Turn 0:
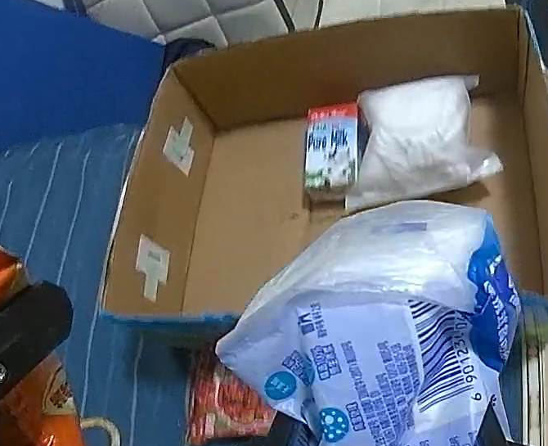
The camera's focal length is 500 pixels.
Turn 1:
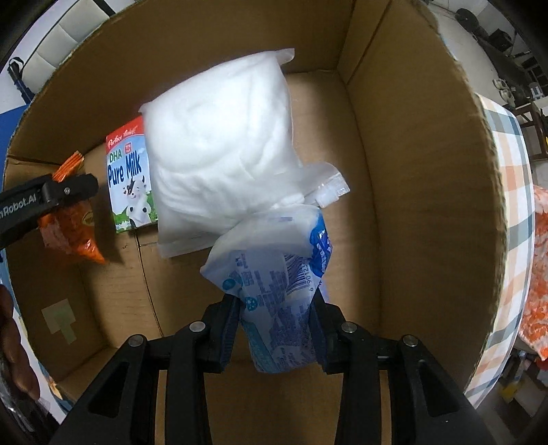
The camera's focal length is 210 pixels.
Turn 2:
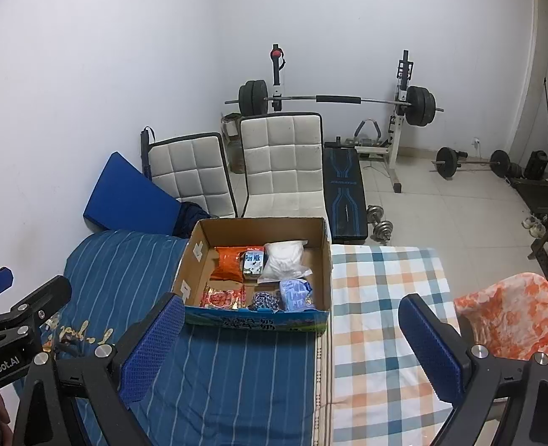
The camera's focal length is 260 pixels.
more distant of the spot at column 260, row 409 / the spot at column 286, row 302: the spot at column 286, row 302
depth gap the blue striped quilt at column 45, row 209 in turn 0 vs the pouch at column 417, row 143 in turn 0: 21.6 cm
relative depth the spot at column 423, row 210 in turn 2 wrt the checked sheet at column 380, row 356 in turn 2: 125.9 cm
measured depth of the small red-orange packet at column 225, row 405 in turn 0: 38.1 cm
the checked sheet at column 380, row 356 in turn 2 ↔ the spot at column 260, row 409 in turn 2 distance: 26.7 cm
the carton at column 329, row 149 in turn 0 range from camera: 43.8 cm
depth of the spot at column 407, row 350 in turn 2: 45.0 cm
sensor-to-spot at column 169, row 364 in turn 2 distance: 48.5 cm
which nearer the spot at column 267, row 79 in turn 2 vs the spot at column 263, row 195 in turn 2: the spot at column 263, row 195 in turn 2
